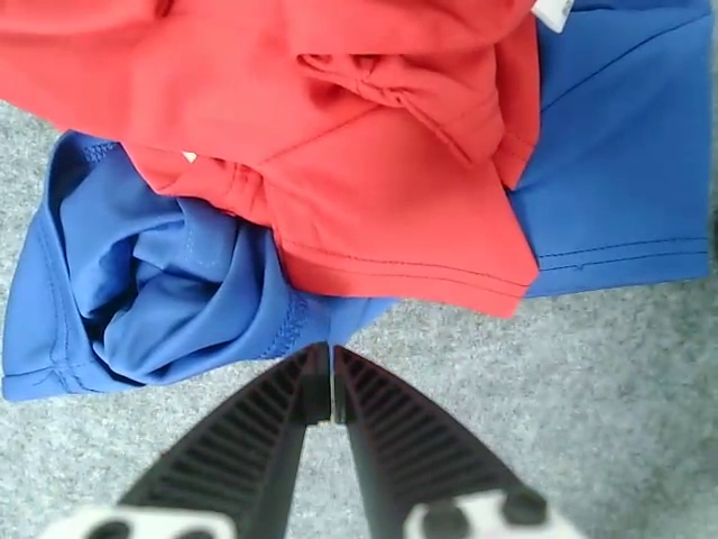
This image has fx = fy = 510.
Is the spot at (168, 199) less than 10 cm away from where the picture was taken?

No

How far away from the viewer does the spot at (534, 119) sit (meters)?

0.183

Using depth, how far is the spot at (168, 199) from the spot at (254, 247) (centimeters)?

3.1

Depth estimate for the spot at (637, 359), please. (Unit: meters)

0.226

